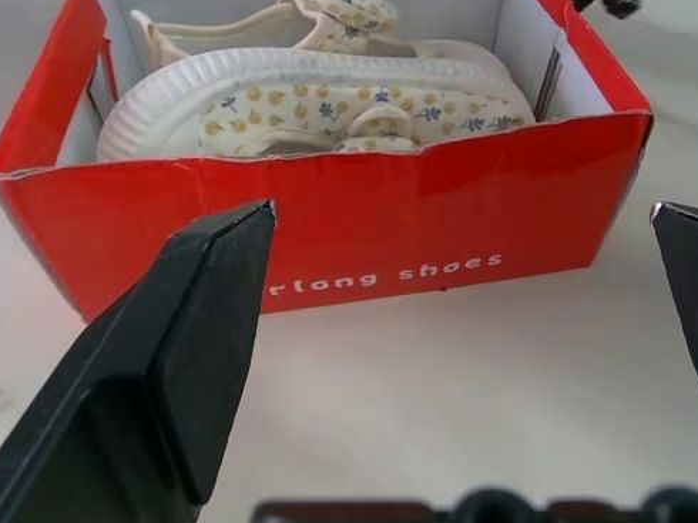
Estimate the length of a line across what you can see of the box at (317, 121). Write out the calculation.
Physical size ≈ 19.9 cm
Edge pixels: (0, 134), (648, 109)
Apparent size = √((648 - 0)² + (134 - 109)²) = 648 px
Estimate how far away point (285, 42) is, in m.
0.268
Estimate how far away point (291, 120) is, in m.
0.221
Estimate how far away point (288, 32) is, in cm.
26.5
